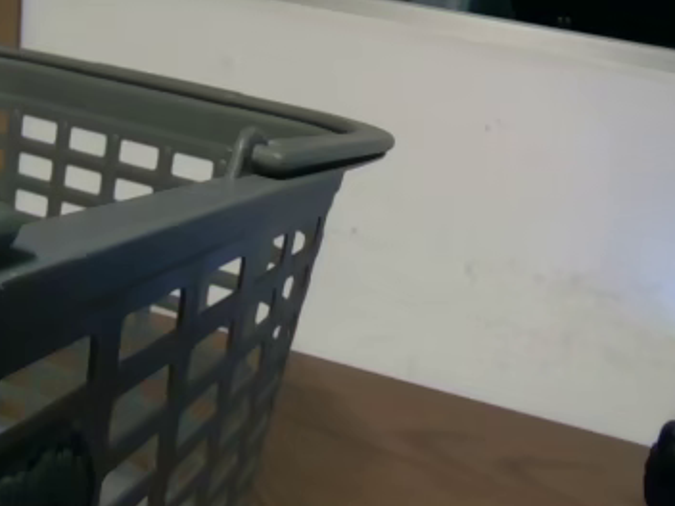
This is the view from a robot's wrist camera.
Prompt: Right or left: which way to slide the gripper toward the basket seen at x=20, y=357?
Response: The basket seen at x=20, y=357? left.

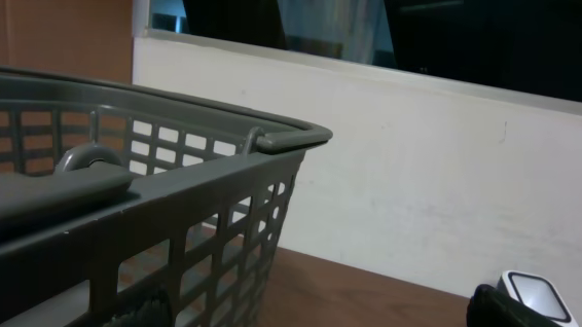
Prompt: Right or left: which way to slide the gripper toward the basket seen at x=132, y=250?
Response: The basket seen at x=132, y=250? left.

